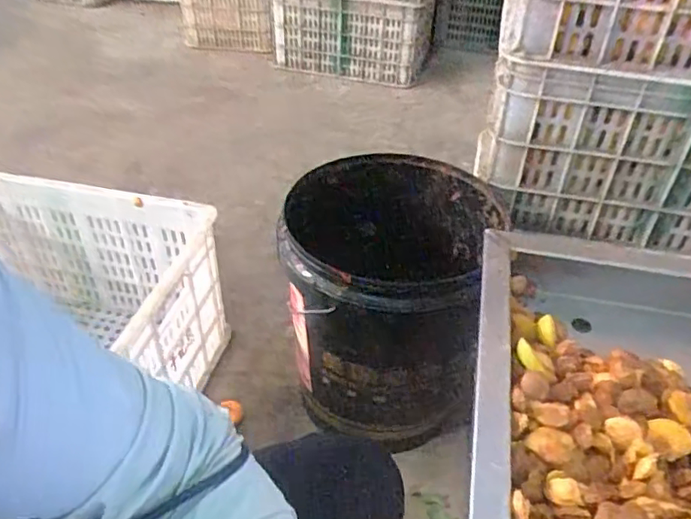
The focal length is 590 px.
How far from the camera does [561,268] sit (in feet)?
1.975

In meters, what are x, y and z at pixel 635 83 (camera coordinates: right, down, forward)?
(0.362, -0.219, 0.733)

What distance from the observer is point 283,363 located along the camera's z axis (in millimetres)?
1020

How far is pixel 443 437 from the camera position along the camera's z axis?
0.883m

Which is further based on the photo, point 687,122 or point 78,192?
point 78,192

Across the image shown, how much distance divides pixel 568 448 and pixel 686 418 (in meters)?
0.117

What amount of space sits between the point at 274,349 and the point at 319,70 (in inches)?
43.71

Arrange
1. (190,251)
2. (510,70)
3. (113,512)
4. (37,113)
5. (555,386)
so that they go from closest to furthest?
(113,512)
(555,386)
(510,70)
(190,251)
(37,113)

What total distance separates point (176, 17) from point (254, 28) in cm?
34.0

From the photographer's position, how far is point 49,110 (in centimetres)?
156.4

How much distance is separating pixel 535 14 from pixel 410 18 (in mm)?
1111

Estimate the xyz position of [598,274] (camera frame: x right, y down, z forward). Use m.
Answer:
(0.258, 0.015, 0.597)

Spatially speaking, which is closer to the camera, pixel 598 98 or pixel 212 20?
pixel 598 98

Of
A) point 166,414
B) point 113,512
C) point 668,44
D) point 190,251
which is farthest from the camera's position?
point 190,251

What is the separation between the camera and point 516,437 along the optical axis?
1.444ft

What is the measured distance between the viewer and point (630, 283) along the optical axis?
0.594 meters

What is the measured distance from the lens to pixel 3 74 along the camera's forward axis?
5.062 ft

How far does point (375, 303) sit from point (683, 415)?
1.105 feet

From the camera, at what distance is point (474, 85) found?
1581 mm

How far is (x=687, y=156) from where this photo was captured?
77.5 cm

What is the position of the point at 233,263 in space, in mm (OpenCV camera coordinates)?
(-226, 8, 1184)

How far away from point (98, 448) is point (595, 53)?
698mm

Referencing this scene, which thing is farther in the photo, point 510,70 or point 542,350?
point 510,70
